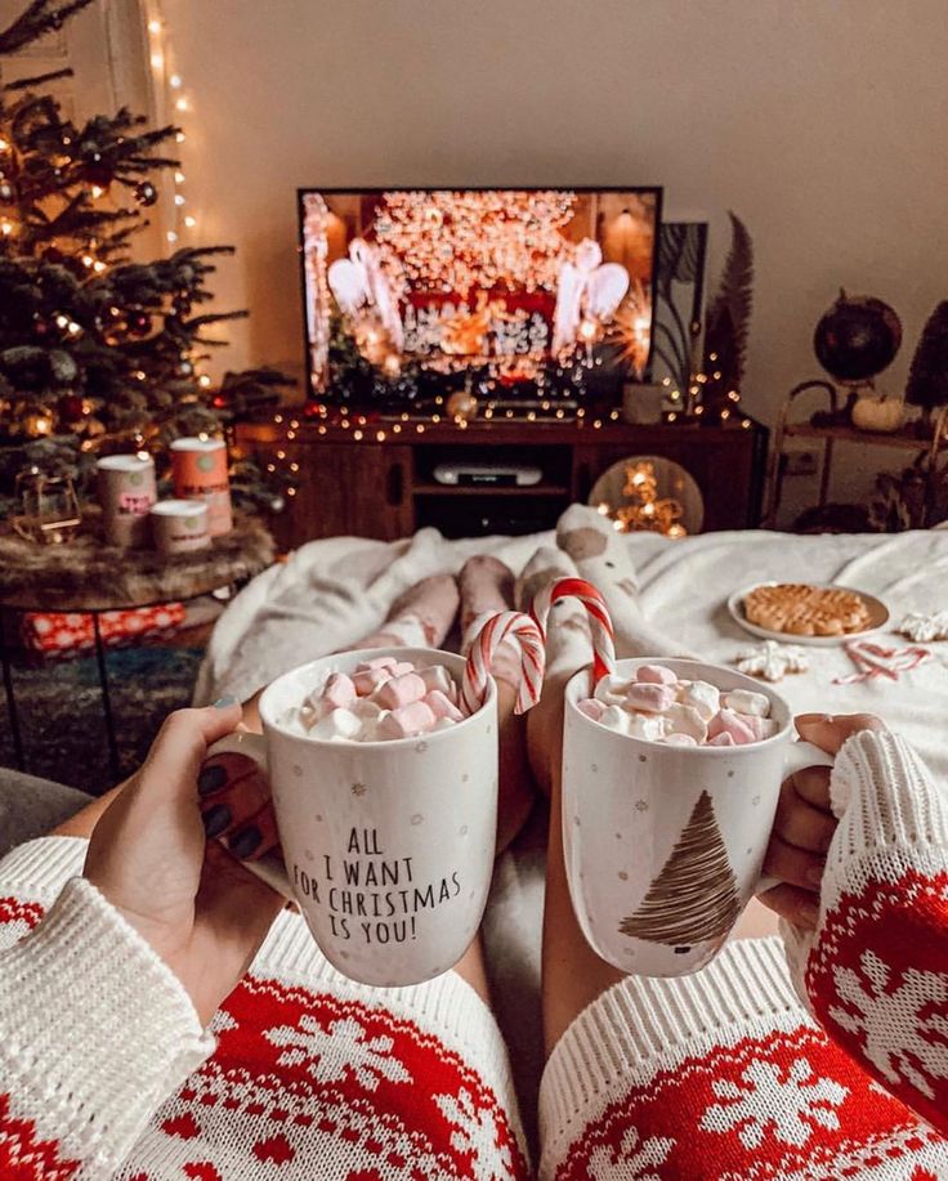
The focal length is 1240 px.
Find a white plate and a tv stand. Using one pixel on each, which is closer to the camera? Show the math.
White plate: at (809, 640), depth ≈ 170.9 cm
Tv stand: at (562, 453), depth ≈ 318.3 cm
Depths: 170.9 < 318.3
Closer: white plate
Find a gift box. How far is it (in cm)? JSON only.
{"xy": [84, 633], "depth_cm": 262.9}
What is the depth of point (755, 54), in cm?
311.6
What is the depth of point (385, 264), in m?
3.101
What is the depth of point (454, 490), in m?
3.123
